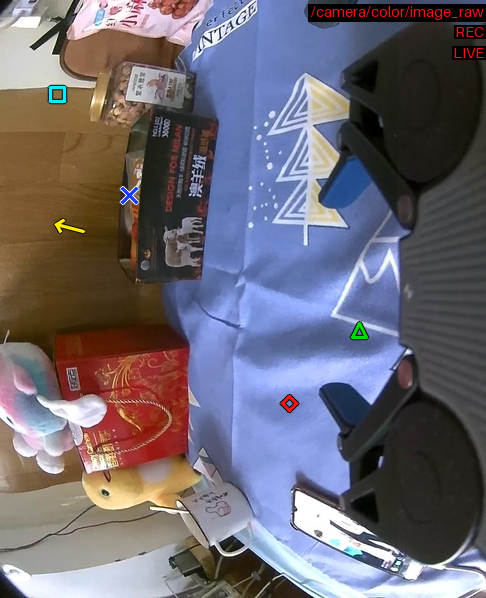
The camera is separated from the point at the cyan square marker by 27.6 cm.
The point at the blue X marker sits 35.9 cm from the camera.
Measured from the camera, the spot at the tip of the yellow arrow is 34.0 cm away.
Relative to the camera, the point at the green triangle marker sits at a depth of 17.5 cm.
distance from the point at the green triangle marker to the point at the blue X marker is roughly 35.5 cm
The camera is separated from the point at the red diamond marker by 23.3 cm.
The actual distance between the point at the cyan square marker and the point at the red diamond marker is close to 55.6 cm.
